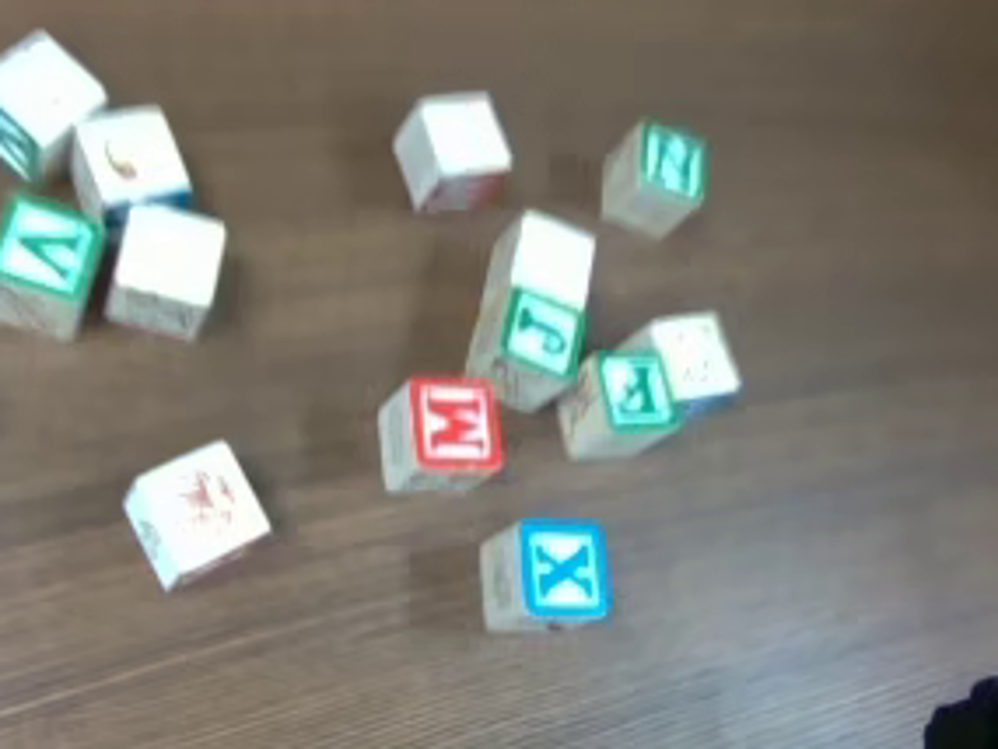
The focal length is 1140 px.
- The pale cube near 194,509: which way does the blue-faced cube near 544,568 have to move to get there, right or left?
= left
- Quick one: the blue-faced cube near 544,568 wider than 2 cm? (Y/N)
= Y.
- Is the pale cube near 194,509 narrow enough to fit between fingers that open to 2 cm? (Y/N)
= N.
